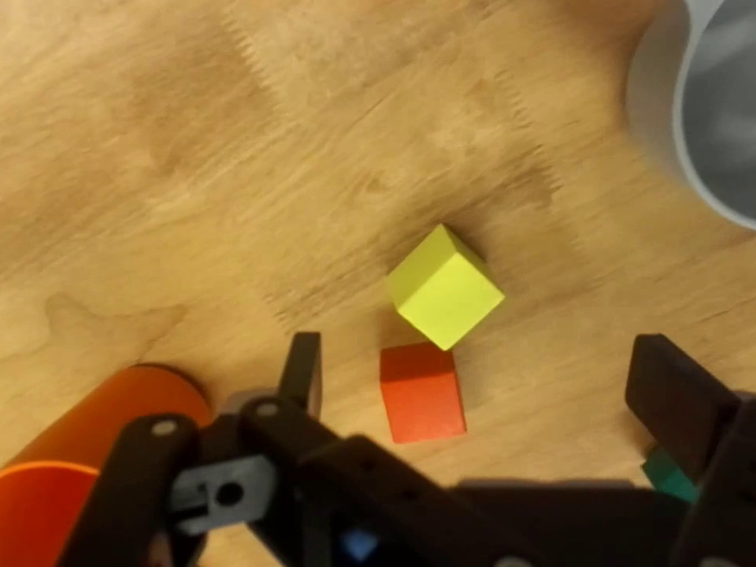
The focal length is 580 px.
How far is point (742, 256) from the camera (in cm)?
24.3
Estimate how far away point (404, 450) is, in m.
0.29
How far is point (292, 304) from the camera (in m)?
0.26
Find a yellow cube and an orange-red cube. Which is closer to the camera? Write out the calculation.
Yellow cube: at (450, 299), depth ≈ 22.2 cm
Orange-red cube: at (424, 402), depth ≈ 24.5 cm
Depths: 22.2 < 24.5
Closer to the camera: yellow cube
